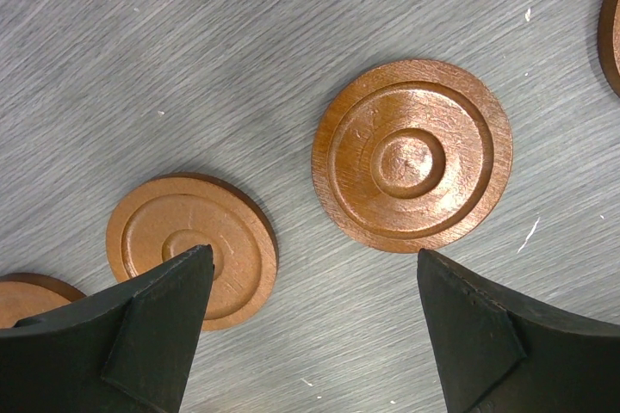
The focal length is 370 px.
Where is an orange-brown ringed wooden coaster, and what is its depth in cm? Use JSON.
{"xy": [412, 146], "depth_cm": 20.5}
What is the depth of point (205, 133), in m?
0.216
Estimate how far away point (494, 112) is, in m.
0.192
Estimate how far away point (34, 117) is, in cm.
21.8
